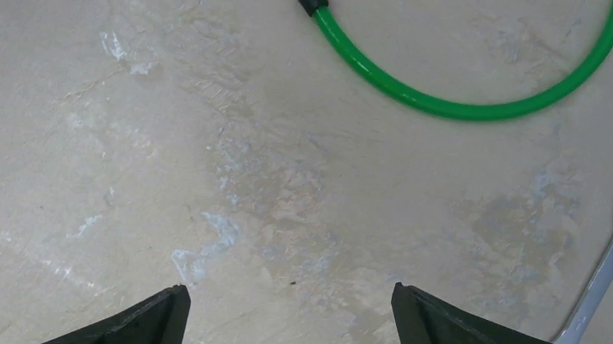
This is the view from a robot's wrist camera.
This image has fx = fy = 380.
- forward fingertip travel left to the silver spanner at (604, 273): 9.6cm
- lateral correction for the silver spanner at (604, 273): right
